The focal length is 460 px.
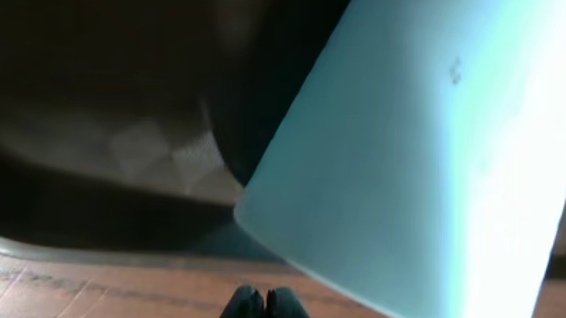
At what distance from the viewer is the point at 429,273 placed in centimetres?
8.4

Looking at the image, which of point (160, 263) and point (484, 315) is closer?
point (484, 315)

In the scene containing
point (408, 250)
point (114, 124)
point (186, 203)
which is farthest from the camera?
point (186, 203)

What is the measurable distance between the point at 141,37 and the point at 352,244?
66 millimetres

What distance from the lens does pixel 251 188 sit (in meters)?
0.103

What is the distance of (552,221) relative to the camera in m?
0.100

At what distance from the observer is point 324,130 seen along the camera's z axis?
0.095 m

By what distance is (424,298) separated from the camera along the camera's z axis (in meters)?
0.083

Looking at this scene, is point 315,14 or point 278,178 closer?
point 278,178

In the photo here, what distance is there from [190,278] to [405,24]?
9.8cm

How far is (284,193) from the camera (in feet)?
0.309

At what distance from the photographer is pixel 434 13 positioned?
0.092 meters

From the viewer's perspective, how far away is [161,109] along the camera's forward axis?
0.115 meters

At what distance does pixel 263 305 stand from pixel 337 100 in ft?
0.141

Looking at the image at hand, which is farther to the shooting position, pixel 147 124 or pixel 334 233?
pixel 147 124

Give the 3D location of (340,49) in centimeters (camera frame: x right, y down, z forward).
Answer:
(1.3, -2.4, 10.2)

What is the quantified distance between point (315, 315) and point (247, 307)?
0.386 ft

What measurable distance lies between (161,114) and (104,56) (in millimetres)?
21

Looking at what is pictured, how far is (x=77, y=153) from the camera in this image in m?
0.107

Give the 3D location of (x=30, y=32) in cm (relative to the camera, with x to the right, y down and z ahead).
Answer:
(-5.2, -2.6, 9.2)

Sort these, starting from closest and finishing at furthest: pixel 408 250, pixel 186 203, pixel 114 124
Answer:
pixel 408 250 → pixel 114 124 → pixel 186 203

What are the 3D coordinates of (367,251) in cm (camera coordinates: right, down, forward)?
(1.5, 1.7, 8.5)

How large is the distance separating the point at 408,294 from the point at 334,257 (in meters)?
0.014
